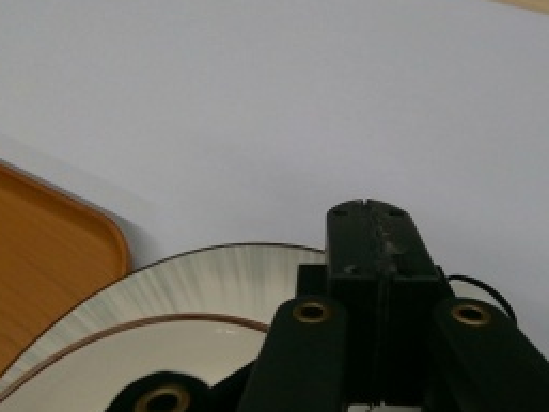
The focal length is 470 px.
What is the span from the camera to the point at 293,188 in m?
0.223

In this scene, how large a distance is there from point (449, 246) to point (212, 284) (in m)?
0.104

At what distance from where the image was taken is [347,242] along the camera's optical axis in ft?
0.305

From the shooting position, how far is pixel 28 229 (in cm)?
22.4

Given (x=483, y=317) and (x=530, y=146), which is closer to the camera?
(x=483, y=317)

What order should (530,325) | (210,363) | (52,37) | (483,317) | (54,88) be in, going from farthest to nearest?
(52,37)
(54,88)
(530,325)
(210,363)
(483,317)

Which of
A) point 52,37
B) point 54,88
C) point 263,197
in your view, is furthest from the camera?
point 52,37

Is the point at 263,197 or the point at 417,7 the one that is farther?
the point at 417,7

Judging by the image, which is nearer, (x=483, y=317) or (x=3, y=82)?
(x=483, y=317)

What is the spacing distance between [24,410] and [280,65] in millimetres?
223

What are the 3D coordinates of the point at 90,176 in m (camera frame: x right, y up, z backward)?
(-0.091, 0.015, -0.241)

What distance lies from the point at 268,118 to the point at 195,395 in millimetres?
202

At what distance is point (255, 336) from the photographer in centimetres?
9.1

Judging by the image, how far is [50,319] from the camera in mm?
198

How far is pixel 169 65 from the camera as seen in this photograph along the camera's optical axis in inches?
11.03

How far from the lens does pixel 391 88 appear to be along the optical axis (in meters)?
0.254

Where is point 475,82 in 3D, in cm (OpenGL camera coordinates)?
(11.3, 7.0, -25.0)

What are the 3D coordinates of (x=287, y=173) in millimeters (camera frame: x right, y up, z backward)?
(7, 16, -229)

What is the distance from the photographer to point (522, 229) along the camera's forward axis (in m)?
0.200

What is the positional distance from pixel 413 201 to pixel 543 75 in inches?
4.61

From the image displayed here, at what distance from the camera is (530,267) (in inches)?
7.49

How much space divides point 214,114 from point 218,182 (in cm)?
4.6

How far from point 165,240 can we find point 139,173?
0.042m
